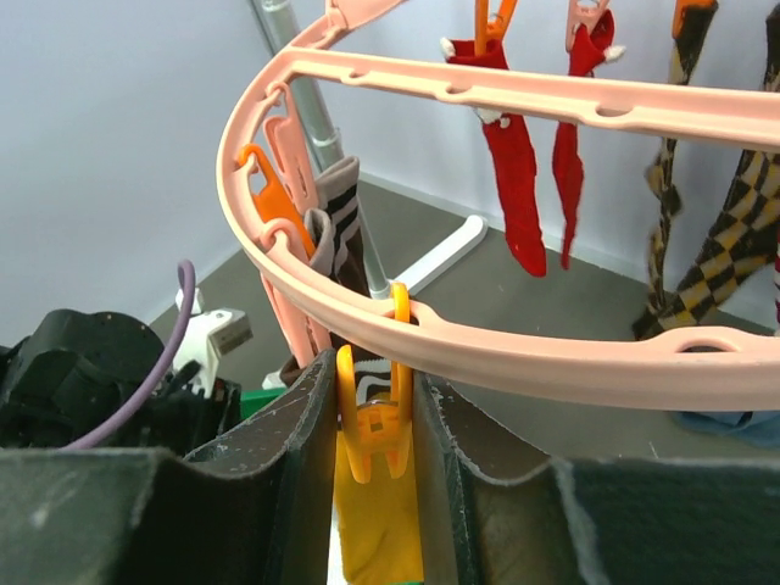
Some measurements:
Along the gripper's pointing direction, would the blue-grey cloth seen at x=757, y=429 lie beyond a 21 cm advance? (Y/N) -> N.
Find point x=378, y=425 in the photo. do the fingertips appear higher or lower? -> Higher.
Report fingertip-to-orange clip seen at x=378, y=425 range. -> Roughly 2.4 cm.
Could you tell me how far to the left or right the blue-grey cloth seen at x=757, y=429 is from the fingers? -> 32.9 cm to the right.
